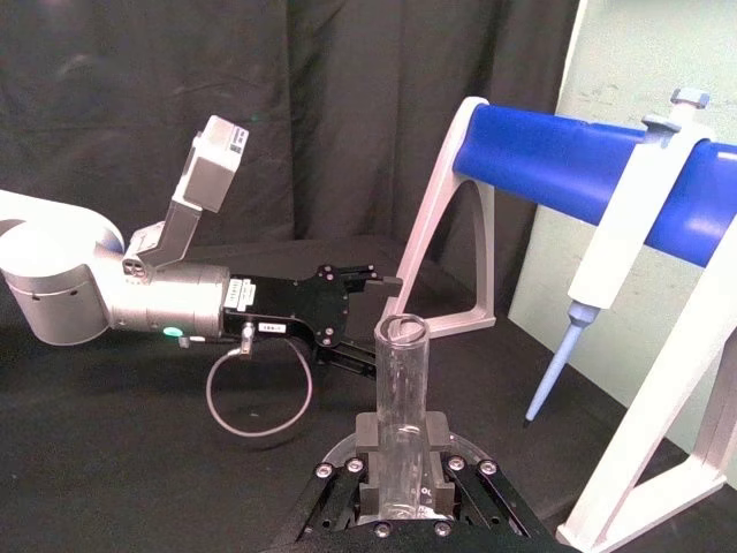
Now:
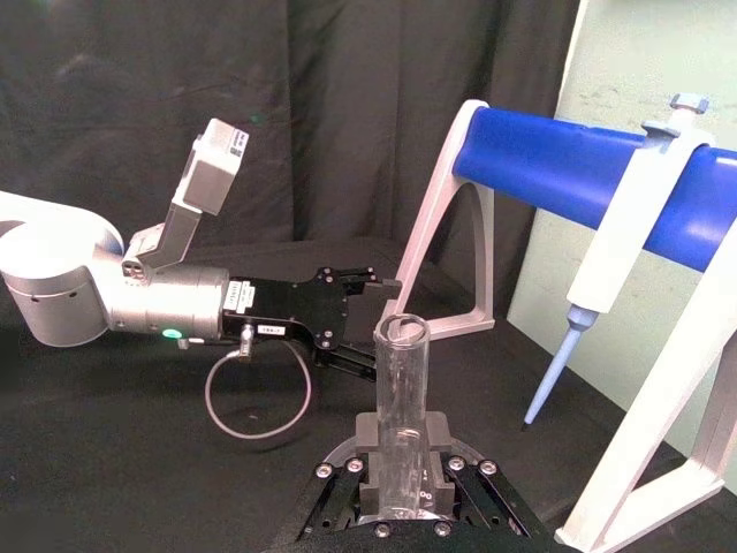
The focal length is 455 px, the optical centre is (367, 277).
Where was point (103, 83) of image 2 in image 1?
[102, 82]
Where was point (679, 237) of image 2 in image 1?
[681, 233]
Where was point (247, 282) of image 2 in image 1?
[247, 280]
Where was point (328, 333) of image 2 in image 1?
[329, 331]
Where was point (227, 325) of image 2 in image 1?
[228, 323]
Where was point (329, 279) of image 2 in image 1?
[330, 277]
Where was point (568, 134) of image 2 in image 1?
[568, 130]
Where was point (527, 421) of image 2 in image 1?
[529, 418]
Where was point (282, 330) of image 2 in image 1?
[283, 327]
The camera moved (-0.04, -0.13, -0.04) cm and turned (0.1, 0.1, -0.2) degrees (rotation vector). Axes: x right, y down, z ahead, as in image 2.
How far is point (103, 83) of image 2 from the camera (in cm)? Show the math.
Same point in image 1: (102, 82)
Lens distortion: small
Corrected for the turn = (102, 82) rotated by (-0.1, -0.1, 0.2) degrees = (102, 82)
Disparity in x = 102 - 103 = -1 px, too small to triangulate
Depth by eye ≈ 62.2 cm
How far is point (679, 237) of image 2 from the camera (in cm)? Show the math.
Same point in image 1: (681, 233)
Lens distortion: small
Corrected for the turn = (681, 233) rotated by (-0.1, -0.1, 0.2) degrees = (680, 235)
Disparity in y = 235 - 237 = -2 px, too small to triangulate
Depth by eye ≈ 27.3 cm
